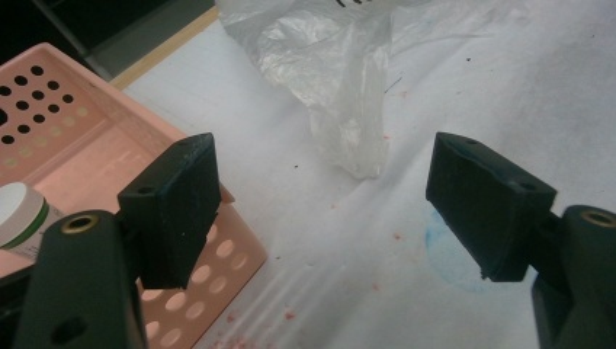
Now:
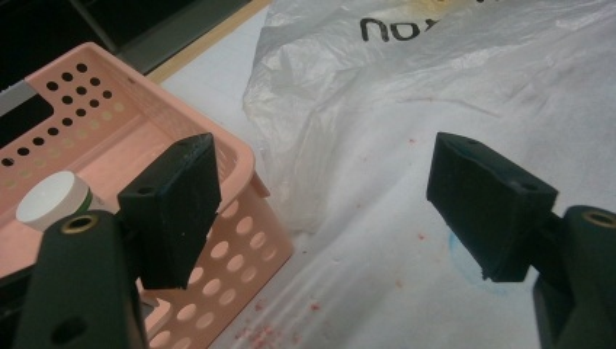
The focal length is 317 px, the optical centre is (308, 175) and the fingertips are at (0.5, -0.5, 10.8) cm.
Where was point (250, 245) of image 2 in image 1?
[217, 254]
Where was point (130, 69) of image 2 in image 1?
[88, 71]
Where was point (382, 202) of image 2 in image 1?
[358, 202]
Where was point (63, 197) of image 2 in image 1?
[13, 211]
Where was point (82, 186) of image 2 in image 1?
[36, 198]
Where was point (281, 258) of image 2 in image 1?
[252, 265]
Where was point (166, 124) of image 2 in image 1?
[133, 128]
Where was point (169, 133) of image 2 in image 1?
[136, 138]
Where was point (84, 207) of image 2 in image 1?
[40, 220]
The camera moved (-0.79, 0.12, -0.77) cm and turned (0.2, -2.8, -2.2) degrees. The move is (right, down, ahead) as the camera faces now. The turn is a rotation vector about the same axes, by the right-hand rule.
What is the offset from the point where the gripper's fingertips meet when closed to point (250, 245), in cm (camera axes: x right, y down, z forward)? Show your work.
Match in image 1: (217, 254)
Lens distortion: small
With the camera's turn undone = (217, 254) rotated by (-0.2, 2.8, 2.2) degrees = (231, 251)
Shift in x = 231 - 250 = -19 px
Pixels from centre = 231 - 308 = -77 px
Depth = (focal length · move right - pixels from centre · move ahead) / shift = (317 · (-0.79) - (-77) · (-0.77)) / (-19) = (-250.43 - 59.29) / (-19) = -309.72 / (-19) = 16.3 cm
Right of the camera = (x - centre x) · depth / focal length = (250 - 308) · 16.3 / 317 = -3.0 cm
Down from the camera = (y - centre y) · depth / focal length = (245 - 175) · 16.3 / 317 = 3.6 cm
From the fingertips = (right, down, depth) - fingertips = (-3.0, 3.6, 16.3) - (0.5, -0.5, 10.8) = (-3.5, 4.1, 5.5) cm
Between the fingers? no
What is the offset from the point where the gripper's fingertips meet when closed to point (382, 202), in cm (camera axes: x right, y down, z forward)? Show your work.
Match in image 1: (358, 202)
Lens distortion: small
With the camera's turn undone = (358, 202) rotated by (-0.2, 2.8, 2.2) degrees = (373, 206)
Shift in x = 373 - 382 = -9 px, too small to triangulate
Depth ≈ 19.3 cm
Right of the camera = (x - centre x) · depth / focal length = (382 - 308) · 19.3 / 317 = 4.5 cm
Down from the camera = (y - centre y) · depth / focal length = (202 - 175) · 19.3 / 317 = 1.6 cm
From the fingertips = (right, down, depth) - fingertips = (4.5, 1.6, 19.3) - (0.5, -0.5, 10.8) = (4.0, 2.1, 8.5) cm
Between the fingers? no
